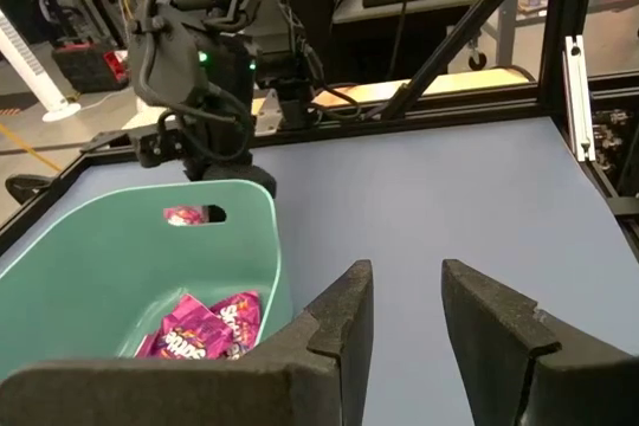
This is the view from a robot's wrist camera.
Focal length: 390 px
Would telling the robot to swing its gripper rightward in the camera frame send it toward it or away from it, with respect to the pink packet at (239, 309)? Away from it.
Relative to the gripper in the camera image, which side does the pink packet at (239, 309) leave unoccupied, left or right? Right.
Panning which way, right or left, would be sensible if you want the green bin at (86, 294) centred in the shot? Left.
